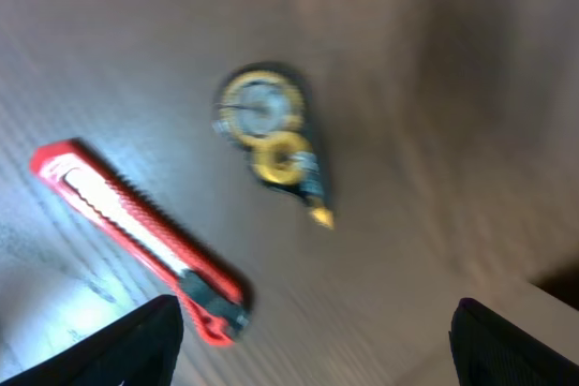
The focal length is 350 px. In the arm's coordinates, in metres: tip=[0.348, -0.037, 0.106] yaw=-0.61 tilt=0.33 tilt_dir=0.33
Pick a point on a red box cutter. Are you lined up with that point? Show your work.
Red box cutter: at (68, 165)
Going straight down, the gripper lands at: (274, 212)
Gap right in the picture ≈ -0.107 m
Gap up in the picture ≈ 0.029 m
Picture right, in the arm's axes = (cos(yaw), sin(yaw)) = (cos(-0.61), sin(-0.61)) = (0.820, -0.573)
Picture up, in the arm's axes = (-sin(yaw), cos(yaw)) = (0.573, 0.820)
Move = gap right × picture right + gap up × picture up = -0.107 × (0.820, -0.573) + 0.029 × (0.573, 0.820) = (-0.071, 0.085) m
New position = tip + move = (0.348, -0.037) + (-0.071, 0.085) = (0.277, 0.048) m
Distance to move = √((-0.071)² + 0.085²) = 0.111 m
Lined up (within 0.02 m)? 0.111 ≥ 0.02, so no
